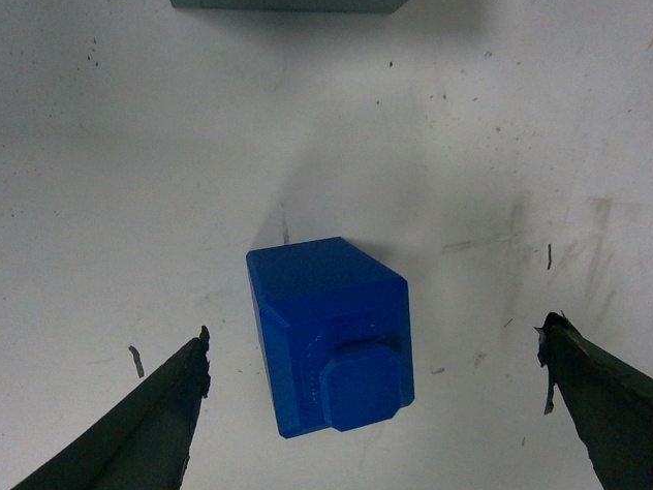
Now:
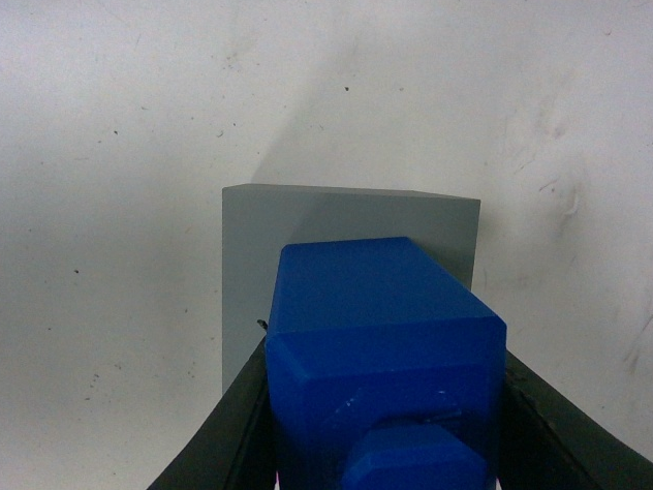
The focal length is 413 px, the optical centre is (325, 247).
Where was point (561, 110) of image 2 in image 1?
out of view
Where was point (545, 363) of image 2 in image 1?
[558, 39]
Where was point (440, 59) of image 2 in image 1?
out of view
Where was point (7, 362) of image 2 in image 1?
out of view
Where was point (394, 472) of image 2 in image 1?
on the gripper
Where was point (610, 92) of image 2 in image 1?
out of view
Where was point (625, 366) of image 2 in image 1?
[639, 47]
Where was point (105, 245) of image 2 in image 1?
out of view
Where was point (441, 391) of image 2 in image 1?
on the gripper
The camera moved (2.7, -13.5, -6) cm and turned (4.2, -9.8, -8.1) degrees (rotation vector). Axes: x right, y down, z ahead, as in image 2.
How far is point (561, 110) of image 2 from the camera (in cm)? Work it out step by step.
In image 1: out of view, so can't triangulate
Depth by eye ~ 21.1 cm
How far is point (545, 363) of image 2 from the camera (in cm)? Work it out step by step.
In image 1: (558, 39)
Lens distortion: small
Corrected for the turn = (558, 39) rotated by (-4.2, 9.8, 8.1) degrees = (681, 95)
Shift in y = 95 - 363 = -268 px
Pixels from centre = 95 - 247 = -152 px
Depth = (focal length * move down - pixels from centre * move ahead) / shift = (413 * (-13.5) - (-152) * (-6)) / (-268) = (-5575.5 - 912) / (-268) = -6487.5 / (-268) = 24.2 cm
